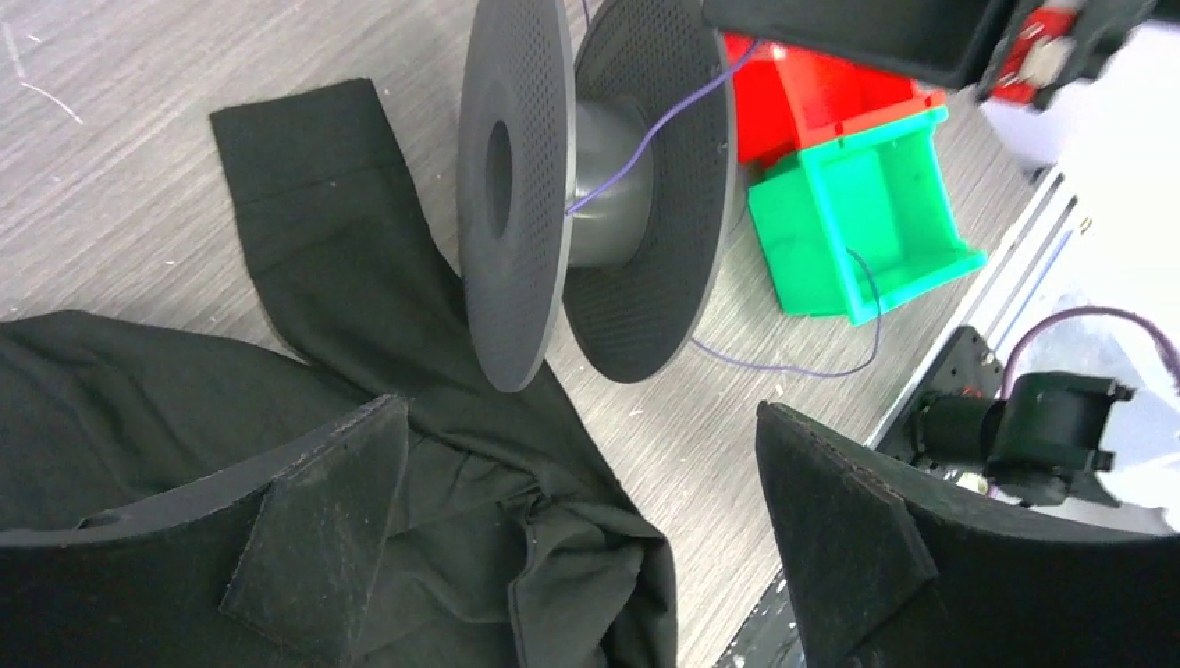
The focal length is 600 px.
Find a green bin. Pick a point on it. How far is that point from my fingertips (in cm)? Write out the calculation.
Where the fingertips would meet: pixel (579, 410), depth: about 14.9 cm
Green bin: pixel (849, 195), depth: about 49.4 cm
Ahead = object depth - fingertip depth = 49.4 - 14.9 = 34.5 cm
Right of the fingertips: about 21.7 cm
Down from the fingertips: about -13.5 cm
Distance = sqrt(ahead^2 + right^2 + down^2) = sqrt(34.5^2 + 21.7^2 + (-13.5)^2) = 42.9 cm
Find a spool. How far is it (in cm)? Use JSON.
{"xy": [558, 114], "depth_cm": 19.9}
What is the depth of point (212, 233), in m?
0.326
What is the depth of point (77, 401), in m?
0.284
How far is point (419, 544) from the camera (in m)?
0.314
